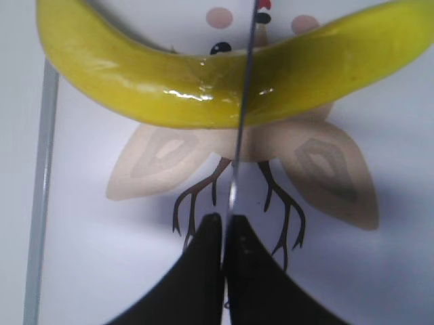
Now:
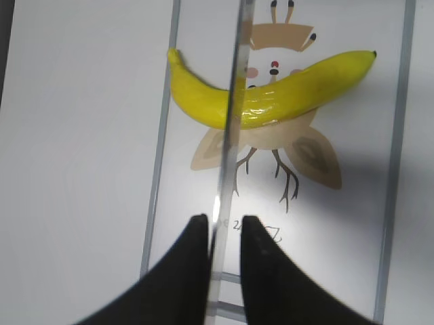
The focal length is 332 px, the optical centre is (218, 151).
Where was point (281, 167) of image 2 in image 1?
[274, 193]
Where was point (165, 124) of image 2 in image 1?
[52, 111]
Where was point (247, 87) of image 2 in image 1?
[213, 45]
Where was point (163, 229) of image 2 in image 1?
[56, 308]
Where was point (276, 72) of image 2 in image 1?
[266, 18]
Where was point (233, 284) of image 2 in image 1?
out of view
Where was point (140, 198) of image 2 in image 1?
[8, 250]
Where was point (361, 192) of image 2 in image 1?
[409, 234]
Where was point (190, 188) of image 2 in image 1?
[106, 233]
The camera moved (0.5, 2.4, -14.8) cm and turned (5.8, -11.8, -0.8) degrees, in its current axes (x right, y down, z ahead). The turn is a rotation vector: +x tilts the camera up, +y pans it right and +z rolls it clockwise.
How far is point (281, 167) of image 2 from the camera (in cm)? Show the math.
In image 1: (274, 193)
Lens distortion: small
With the camera's turn undone = (274, 193) rotated by (-5.8, 11.8, 0.8) degrees = (349, 233)
Shift in x = 349 - 281 = 68 px
Pixels from centre = 349 - 218 = 131 px
Depth = (focal length * move right - pixels from centre * move ahead) / shift = (332 * 0.5 - 131 * (-14.8)) / 68 = (166 - (-1938.8)) / 68 = 2104.8 / 68 = 31.0 cm
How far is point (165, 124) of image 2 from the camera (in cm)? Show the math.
In image 1: (52, 111)
Lens distortion: small
With the camera's turn undone = (52, 111) rotated by (-5.8, 11.8, 0.8) degrees = (132, 145)
Shift in x = 132 - 165 = -33 px
Pixels from centre = 132 - 218 = -86 px
Depth = (focal length * move right - pixels from centre * move ahead) / shift = (332 * 0.5 - (-86) * (-14.8)) / (-33) = (166 - 1272.8) / (-33) = -1106.8 / (-33) = 33.5 cm
